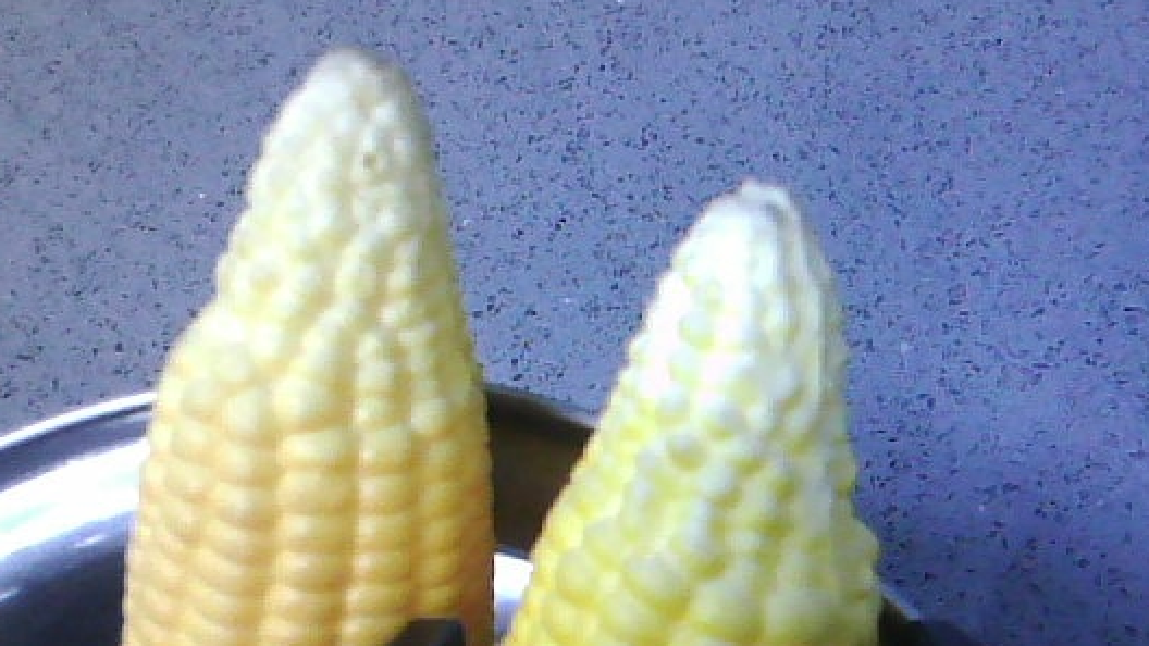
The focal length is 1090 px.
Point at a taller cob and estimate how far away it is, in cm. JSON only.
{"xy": [299, 490], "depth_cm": 10.9}
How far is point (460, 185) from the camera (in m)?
0.352
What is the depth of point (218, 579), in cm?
11.2
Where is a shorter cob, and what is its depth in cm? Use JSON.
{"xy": [699, 597], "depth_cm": 9.6}
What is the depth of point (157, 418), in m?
0.113
